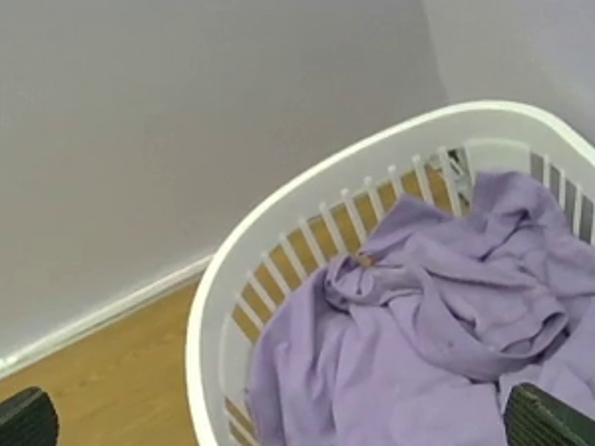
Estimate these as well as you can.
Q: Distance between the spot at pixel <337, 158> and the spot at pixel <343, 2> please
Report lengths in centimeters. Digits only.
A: 19.0
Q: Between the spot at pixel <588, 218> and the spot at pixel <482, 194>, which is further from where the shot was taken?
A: spot at pixel <482, 194>
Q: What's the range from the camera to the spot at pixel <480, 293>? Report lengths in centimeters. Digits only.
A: 60.0
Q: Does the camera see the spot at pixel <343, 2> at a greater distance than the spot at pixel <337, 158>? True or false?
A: True.
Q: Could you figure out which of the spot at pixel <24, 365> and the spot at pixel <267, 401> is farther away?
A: spot at pixel <24, 365>
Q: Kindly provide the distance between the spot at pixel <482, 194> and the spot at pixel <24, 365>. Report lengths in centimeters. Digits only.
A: 51.1
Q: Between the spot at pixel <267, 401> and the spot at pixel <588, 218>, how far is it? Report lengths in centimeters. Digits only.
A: 27.6
